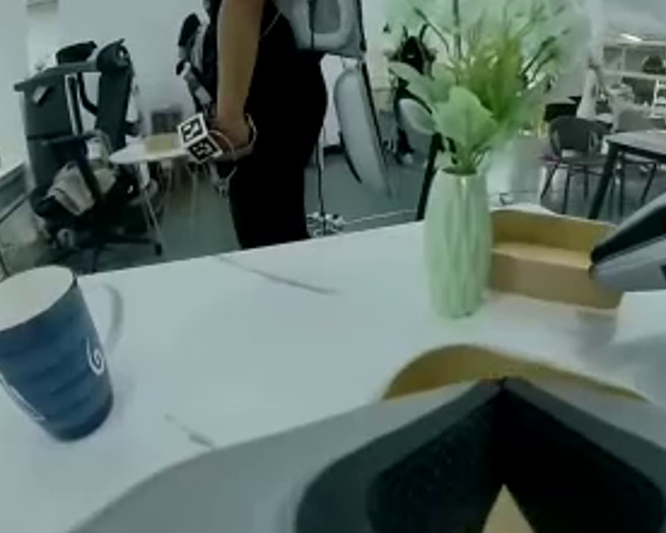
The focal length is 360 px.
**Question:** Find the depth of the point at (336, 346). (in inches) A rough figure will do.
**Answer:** 12 in from the camera.

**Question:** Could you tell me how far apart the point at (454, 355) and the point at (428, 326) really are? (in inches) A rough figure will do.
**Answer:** Looks like 6 in.

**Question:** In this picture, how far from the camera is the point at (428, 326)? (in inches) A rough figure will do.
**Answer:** About 12 in from the camera.

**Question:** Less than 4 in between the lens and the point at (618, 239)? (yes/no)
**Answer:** no

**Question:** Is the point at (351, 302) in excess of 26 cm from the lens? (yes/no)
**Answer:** yes

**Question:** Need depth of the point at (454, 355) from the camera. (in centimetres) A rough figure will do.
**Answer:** 14 cm from the camera.

